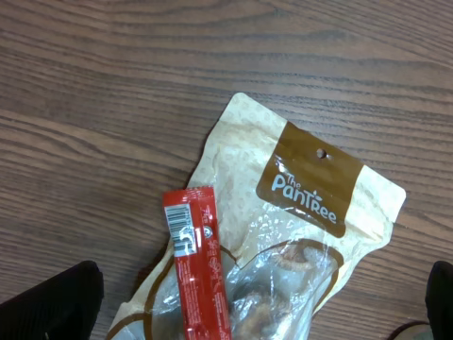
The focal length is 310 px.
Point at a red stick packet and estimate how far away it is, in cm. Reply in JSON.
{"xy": [190, 206], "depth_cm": 19.9}
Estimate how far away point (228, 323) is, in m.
0.195
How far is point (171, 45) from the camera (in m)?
0.216
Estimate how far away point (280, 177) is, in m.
0.206
